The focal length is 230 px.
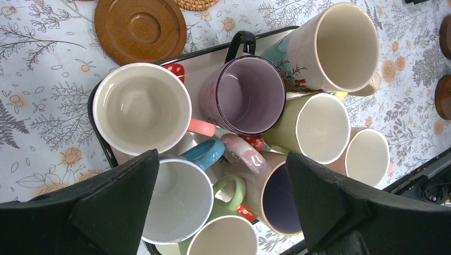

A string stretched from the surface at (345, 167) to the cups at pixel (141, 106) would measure 265 mm.
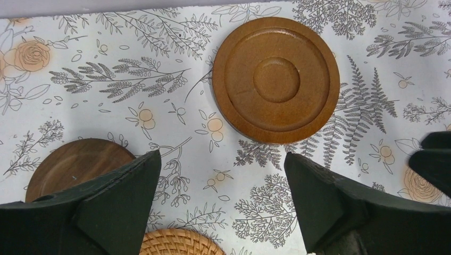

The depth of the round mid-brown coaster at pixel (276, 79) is 196 mm.
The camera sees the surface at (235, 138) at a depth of 194 mm.
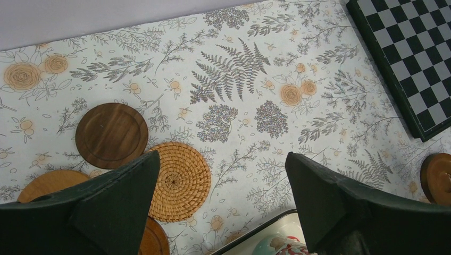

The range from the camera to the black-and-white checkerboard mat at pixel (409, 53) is 457 mm.
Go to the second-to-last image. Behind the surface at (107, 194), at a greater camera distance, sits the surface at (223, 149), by 110 mm.
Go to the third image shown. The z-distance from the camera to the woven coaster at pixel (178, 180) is 315 mm.
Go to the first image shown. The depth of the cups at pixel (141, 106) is 290 mm.
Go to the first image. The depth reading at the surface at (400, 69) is 486 mm.
